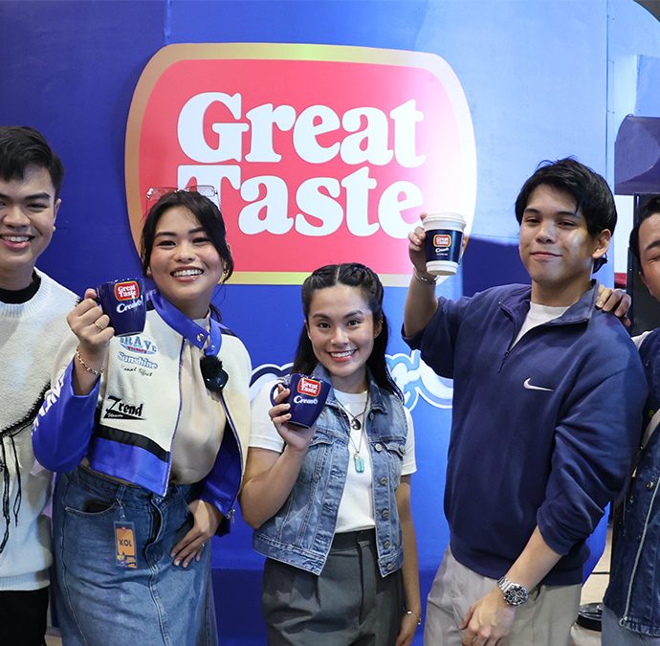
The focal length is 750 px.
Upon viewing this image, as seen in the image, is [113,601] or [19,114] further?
[19,114]

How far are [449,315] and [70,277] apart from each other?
65.6 inches

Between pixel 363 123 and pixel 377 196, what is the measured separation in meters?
0.30

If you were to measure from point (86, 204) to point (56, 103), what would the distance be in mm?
433

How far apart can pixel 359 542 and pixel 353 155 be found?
5.27ft

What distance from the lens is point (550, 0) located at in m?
3.17

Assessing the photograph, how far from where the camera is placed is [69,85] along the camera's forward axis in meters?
3.07

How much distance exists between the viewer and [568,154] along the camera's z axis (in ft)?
10.5

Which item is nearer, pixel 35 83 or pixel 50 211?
pixel 50 211

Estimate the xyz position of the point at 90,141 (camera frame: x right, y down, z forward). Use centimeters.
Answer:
(-98, -74, 306)

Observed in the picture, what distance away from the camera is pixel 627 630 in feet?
5.97

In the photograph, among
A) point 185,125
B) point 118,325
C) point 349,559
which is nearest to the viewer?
point 118,325

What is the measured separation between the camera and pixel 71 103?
3.07 m

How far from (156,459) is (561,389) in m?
1.01

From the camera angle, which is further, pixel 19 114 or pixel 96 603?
pixel 19 114

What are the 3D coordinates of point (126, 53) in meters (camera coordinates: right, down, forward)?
(-0.82, -1.09, 3.05)

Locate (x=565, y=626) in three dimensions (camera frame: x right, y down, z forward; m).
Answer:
(0.62, 0.80, 1.98)

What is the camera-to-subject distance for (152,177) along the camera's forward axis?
3.02 metres

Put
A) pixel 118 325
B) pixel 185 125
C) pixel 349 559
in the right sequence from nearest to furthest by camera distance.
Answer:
1. pixel 118 325
2. pixel 349 559
3. pixel 185 125

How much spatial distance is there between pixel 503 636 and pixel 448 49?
2268 mm

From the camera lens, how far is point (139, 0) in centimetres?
306

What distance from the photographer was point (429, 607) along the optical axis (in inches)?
88.3

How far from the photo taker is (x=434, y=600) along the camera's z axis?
2178 millimetres
